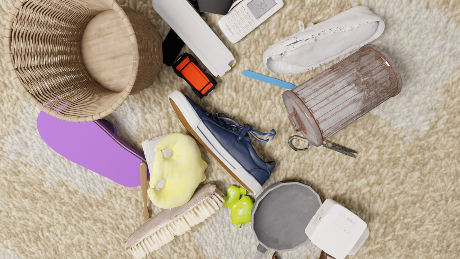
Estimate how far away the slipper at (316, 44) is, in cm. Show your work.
Opposite edges: (264, 66), (375, 13)
Actual span across the line of sight: about 25.2 cm
Span in pixels = sqrt((375 - 264)^2 + (66 - 13)^2) = 123 px
Focal length: about 330 px
Depth = focal length * actual span / span in pixels = 330 * 25.2 / 123 = 67.6 cm
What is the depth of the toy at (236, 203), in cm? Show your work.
Opposite edges: (237, 186), (237, 227)
Actual span across the line of sight: about 9.8 cm
Span in pixels = 227 - 186 = 41 px
Depth = focal length * actual span / span in pixels = 330 * 9.8 / 41 = 78.9 cm
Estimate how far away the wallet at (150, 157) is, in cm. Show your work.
Opposite edges: (147, 139), (161, 189)
Actual span across the line of sight: about 11.8 cm
Span in pixels = sqrt((161 - 147)^2 + (189 - 139)^2) = 52 px
Depth = focal length * actual span / span in pixels = 330 * 11.8 / 52 = 74.9 cm
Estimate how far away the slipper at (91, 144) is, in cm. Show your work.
Opposite edges: (40, 112), (145, 161)
Actual span across the line of sight: about 25.9 cm
Span in pixels = sqrt((145 - 40)^2 + (161 - 112)^2) = 116 px
Depth = focal length * actual span / span in pixels = 330 * 25.9 / 116 = 73.7 cm
